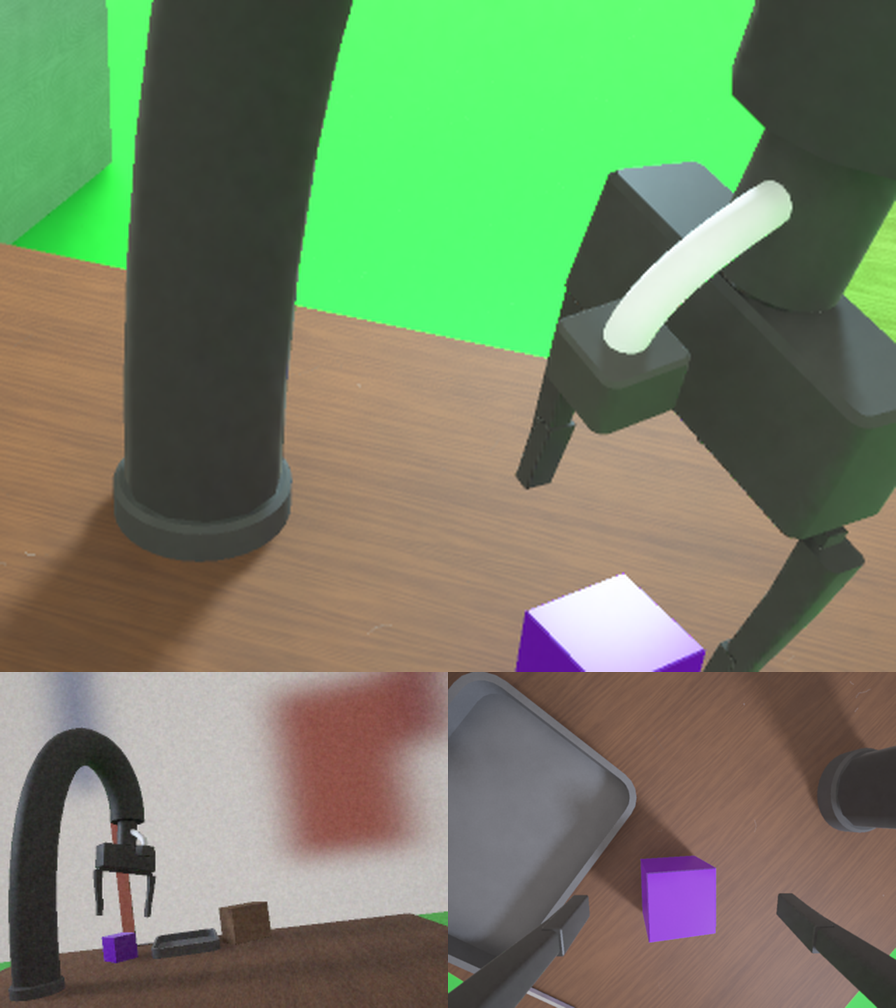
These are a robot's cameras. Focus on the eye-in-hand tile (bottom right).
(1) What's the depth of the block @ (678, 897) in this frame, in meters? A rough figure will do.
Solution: 0.17m.
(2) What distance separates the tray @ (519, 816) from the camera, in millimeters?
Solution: Looks like 190mm.
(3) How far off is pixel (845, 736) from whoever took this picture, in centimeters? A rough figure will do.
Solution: Looks like 25cm.
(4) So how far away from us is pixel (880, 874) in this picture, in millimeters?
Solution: Roughly 287mm.
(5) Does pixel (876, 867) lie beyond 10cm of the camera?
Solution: yes
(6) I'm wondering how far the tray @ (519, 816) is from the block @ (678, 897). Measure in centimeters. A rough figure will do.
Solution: Around 15cm.
